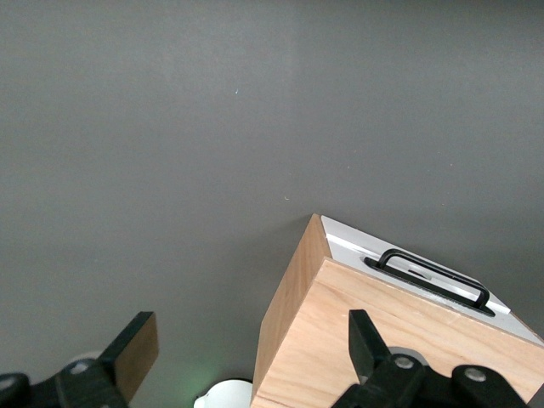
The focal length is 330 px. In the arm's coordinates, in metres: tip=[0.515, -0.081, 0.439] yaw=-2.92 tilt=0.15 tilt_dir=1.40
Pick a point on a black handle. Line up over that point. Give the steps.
Black handle: at (482, 299)
Where the gripper would land: (283, 186)
Offset right in the image ≈ 0.284 m
Offset up in the image ≈ -0.139 m
Image right, in the arm's axes = (cos(yaw), sin(yaw)) = (cos(-2.92), sin(-2.92)) = (-0.976, -0.220)
Image up, in the arm's axes = (-sin(yaw), cos(yaw)) = (0.220, -0.976)
Move = offset right · image right + offset up · image up = 0.284 · (-0.976, -0.220) + (-0.139) · (0.220, -0.976) = (-0.308, 0.073) m
New position = tip + move = (0.515, -0.081) + (-0.308, 0.073) = (0.207, -0.008) m
Distance to move = √((-0.308)² + 0.073²) = 0.317 m
Lined up to begin with (within 0.02 m)? 0.317 ≥ 0.02, so no
